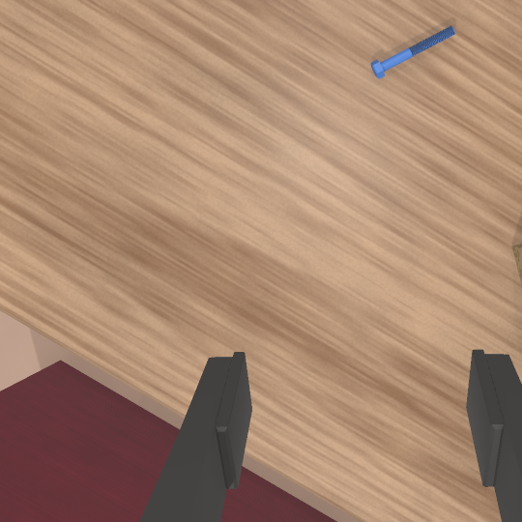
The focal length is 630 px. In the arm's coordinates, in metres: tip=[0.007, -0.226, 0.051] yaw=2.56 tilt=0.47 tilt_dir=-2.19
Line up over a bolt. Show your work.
Bolt: at (410, 52)
Spot straight below the gripper: (351, 296)
Error right in the image ~ 0.018 m
Error up in the image ~ 0.073 m
Image right, in the arm's axes = (cos(yaw), sin(yaw)) = (cos(2.56), sin(2.56)) = (-0.836, 0.549)
Image up, in the arm's axes = (-sin(yaw), cos(yaw)) = (-0.549, -0.836)
Move = error right * image right + error up * image up = 0.018 * (-0.836, 0.549) + 0.073 * (-0.549, -0.836) = (-0.055, -0.051) m
New position = tip + move = (0.007, -0.226) + (-0.055, -0.051) = (-0.048, -0.277) m
Distance to move = sqrt((-0.055)**2 + (-0.051)**2) = 0.075 m
Lined up before the move (within 0.02 m)? 0.075 >= 0.02, so no
